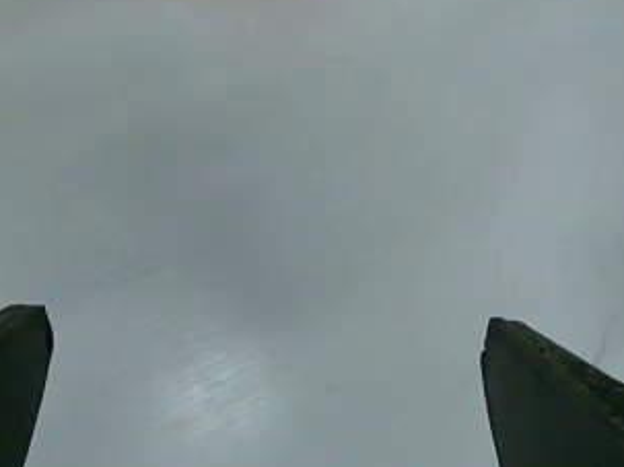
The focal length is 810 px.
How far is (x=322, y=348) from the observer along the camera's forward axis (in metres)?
0.368

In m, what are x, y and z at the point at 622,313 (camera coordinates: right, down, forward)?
(0.181, 0.047, 0.473)

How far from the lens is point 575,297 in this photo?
0.451 m

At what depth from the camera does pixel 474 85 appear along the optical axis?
397 millimetres

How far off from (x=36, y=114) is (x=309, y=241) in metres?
0.128

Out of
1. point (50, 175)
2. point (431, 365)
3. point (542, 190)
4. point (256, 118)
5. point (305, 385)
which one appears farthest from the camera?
point (542, 190)

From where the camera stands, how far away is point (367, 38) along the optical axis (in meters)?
0.362

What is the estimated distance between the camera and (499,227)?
0.416m

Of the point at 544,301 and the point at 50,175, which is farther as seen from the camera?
the point at 544,301

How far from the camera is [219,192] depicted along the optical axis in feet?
1.094

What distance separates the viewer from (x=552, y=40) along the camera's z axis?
42.1 cm

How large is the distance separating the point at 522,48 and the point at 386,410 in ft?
0.633

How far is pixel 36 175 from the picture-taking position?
0.295m

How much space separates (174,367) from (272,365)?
0.046 metres

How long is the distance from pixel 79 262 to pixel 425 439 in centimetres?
19.8

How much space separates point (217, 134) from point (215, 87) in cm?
1.9

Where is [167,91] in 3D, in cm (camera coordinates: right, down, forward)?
(-5.7, -5.6, 31.7)

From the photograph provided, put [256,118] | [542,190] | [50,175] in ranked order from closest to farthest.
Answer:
[50,175]
[256,118]
[542,190]

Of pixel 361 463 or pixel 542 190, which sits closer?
pixel 361 463

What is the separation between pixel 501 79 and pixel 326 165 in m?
0.111

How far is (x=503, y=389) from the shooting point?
13.5 centimetres

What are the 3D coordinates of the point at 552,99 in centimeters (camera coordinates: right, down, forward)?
(12.5, -7.0, 42.5)

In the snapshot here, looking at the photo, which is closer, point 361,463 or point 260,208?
point 260,208
